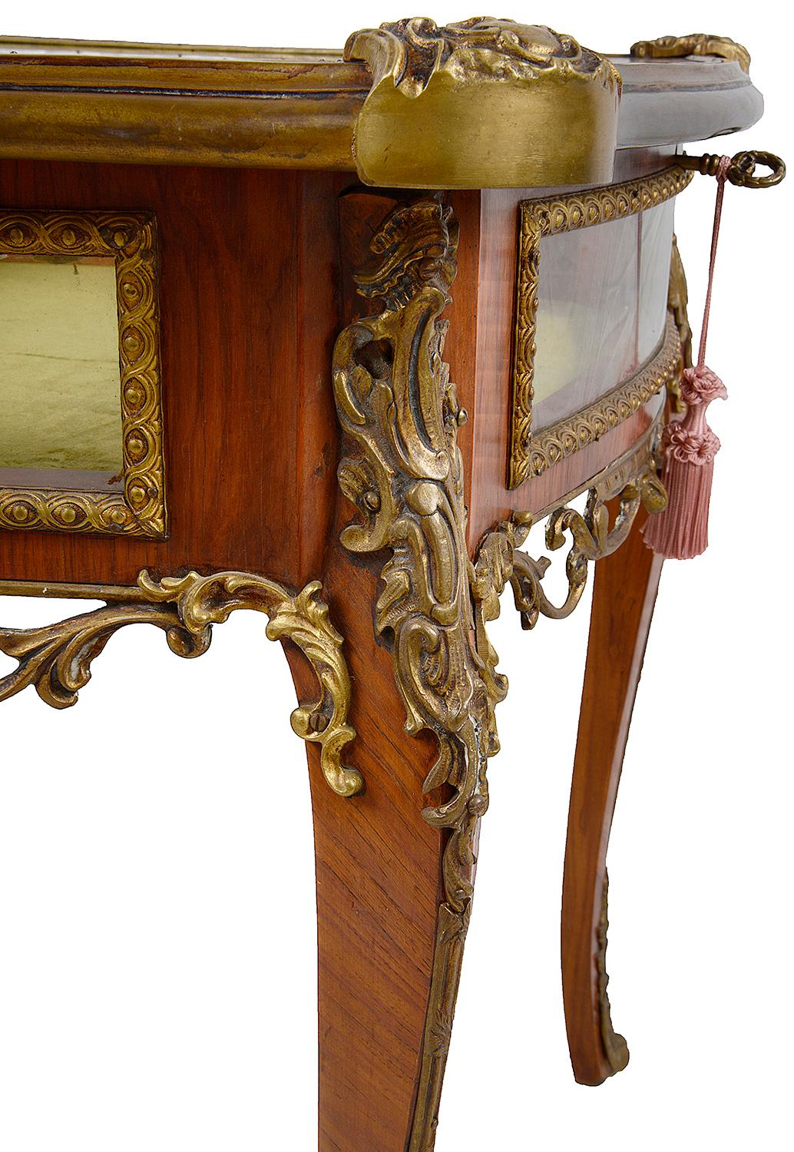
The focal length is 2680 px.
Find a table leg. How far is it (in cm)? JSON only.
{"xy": [600, 797], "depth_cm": 193.8}
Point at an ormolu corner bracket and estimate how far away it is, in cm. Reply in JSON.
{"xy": [483, 107], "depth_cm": 122.0}
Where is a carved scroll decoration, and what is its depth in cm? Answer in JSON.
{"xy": [437, 557], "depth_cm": 132.6}
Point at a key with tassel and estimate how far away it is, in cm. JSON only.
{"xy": [699, 391], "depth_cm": 170.7}
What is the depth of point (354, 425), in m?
1.33
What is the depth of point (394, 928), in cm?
141.5
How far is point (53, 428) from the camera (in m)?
1.35
